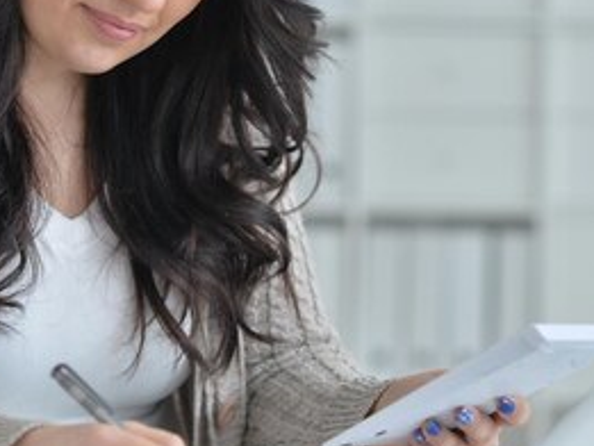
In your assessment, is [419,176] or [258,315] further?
[419,176]

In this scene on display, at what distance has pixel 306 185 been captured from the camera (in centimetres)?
348

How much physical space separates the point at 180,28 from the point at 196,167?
13cm

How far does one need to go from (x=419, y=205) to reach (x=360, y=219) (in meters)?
0.11

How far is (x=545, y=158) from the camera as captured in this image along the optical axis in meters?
3.55

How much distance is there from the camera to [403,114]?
3578 millimetres

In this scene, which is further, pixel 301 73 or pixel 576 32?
pixel 576 32

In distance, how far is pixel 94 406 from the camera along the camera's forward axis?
1.28m

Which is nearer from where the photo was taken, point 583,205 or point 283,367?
point 283,367

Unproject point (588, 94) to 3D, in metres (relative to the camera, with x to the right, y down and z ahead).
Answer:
(0.51, -0.23, 3.59)

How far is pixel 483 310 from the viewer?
360 cm

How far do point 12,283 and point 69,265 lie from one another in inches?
3.0

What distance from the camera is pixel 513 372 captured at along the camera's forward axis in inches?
49.8

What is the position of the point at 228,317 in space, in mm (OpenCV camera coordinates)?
(-60, 82, 1798)

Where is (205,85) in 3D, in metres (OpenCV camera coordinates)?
(-0.08, -0.12, 1.85)

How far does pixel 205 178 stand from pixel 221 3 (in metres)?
0.16

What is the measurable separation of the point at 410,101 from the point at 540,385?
7.40ft

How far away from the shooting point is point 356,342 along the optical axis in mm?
3583

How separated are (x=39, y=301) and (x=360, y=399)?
0.92 feet

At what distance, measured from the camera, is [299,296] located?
186 centimetres

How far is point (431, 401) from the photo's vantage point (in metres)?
1.33
